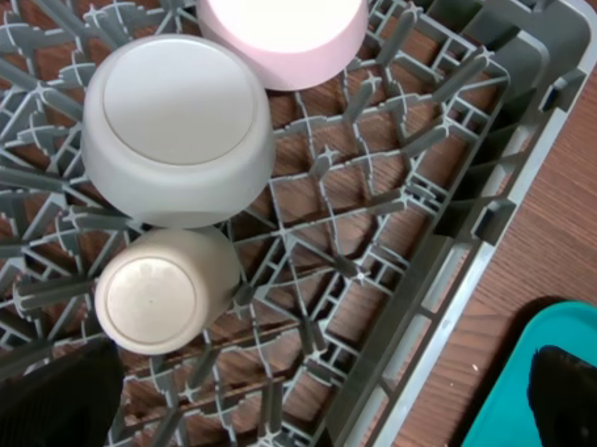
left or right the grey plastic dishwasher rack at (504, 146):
right
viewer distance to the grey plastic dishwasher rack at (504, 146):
12 inches
